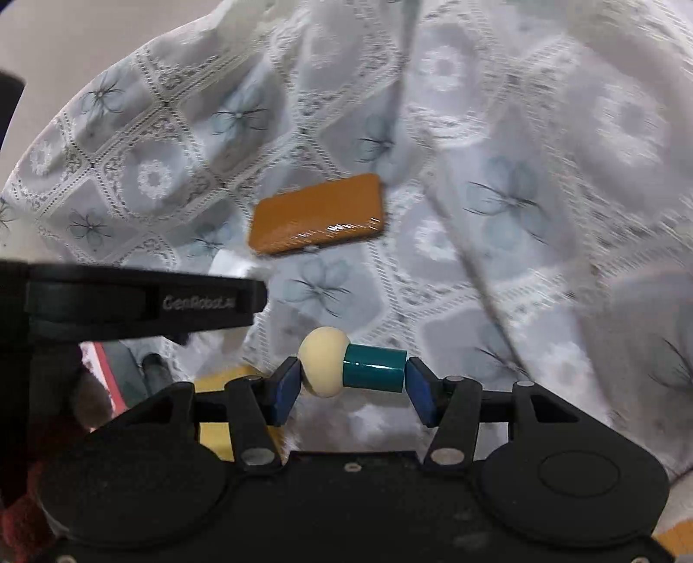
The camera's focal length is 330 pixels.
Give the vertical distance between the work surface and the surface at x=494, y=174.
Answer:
Its height is 68 millimeters.
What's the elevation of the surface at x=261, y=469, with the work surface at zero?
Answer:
Its height is 167 millimeters.
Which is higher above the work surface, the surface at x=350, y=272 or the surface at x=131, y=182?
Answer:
It's the surface at x=131, y=182.
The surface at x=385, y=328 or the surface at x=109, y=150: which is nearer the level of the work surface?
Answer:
The surface at x=385, y=328 is lower.
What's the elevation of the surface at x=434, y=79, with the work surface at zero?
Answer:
It's 119 millimeters up.
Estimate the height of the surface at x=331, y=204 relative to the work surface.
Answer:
It's 20 millimeters up.
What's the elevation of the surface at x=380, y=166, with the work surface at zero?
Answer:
It's 28 millimeters up.
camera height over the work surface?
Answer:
The camera is at 228 millimeters.
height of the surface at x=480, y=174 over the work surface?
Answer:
Its height is 68 millimeters.
